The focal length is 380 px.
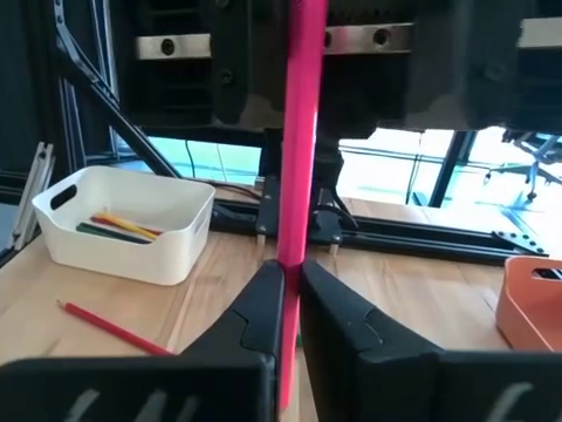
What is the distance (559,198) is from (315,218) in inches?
142.06

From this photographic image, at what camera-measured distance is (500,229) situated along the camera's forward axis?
0.660 m

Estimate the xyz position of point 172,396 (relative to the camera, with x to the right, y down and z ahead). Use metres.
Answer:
(-0.010, 0.018, 0.035)

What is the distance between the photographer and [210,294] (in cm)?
44.3

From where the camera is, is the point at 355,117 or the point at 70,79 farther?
the point at 70,79

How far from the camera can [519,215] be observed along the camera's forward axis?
3.041 m

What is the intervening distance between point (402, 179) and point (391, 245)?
288.0 cm

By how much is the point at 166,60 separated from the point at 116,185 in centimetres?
47.0

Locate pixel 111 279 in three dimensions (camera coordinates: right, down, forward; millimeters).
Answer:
(-202, 82, 440)

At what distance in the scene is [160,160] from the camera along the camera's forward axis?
0.523 meters

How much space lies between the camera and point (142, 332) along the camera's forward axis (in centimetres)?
37.8

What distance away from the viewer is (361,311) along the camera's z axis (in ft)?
0.246

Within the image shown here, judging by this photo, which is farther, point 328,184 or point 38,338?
point 328,184

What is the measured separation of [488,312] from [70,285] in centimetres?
50.4

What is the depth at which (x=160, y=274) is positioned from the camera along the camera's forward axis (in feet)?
1.430

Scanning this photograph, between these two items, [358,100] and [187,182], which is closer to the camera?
[358,100]

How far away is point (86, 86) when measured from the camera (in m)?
0.472
